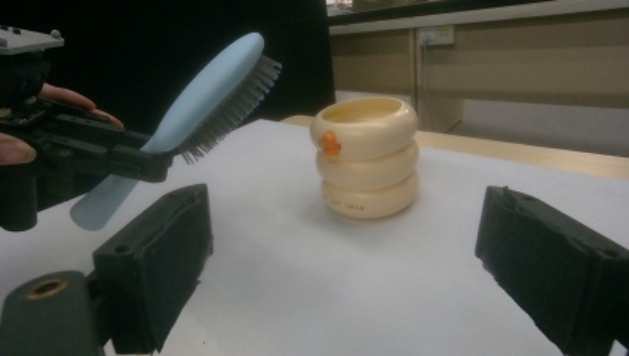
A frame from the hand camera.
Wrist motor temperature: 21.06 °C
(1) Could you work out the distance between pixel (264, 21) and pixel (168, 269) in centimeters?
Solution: ~155.4 centimeters
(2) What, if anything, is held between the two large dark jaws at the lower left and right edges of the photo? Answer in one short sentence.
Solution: Those jaws are open and holding nothing.
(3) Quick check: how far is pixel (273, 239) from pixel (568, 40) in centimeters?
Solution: ~155.8 centimeters
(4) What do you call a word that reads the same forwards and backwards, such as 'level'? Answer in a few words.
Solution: A palindrome
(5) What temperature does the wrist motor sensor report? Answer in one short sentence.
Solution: The wrist motor temperature is 21.06 °C.
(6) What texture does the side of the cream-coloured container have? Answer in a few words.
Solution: Stacked, rounded rings
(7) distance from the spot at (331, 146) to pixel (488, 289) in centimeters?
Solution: ~16.4 centimeters
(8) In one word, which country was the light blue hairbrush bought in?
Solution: Unknown
